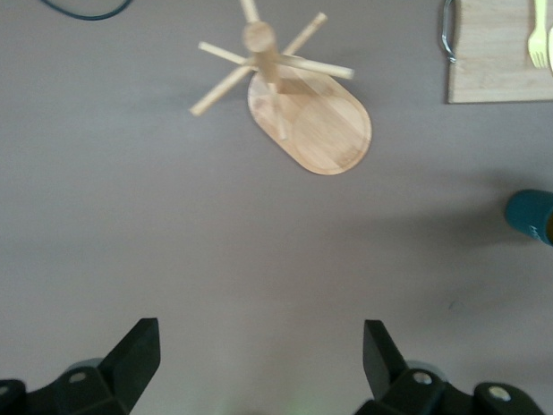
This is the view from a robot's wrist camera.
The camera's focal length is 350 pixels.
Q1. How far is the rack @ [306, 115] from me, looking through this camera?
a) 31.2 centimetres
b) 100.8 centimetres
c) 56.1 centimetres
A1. c

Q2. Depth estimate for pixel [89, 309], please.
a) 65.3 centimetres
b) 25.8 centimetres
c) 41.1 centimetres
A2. a

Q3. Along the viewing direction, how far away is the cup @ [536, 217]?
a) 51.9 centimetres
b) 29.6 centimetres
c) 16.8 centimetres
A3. a

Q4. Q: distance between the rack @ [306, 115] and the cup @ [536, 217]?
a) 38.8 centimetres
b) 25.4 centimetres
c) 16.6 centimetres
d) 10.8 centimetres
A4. a

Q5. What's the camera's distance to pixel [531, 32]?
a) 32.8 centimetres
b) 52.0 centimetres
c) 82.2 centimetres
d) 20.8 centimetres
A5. b

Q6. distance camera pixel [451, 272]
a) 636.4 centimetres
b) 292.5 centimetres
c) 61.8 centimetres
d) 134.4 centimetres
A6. c

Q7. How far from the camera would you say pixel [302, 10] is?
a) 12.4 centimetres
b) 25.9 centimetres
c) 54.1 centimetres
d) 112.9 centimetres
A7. c

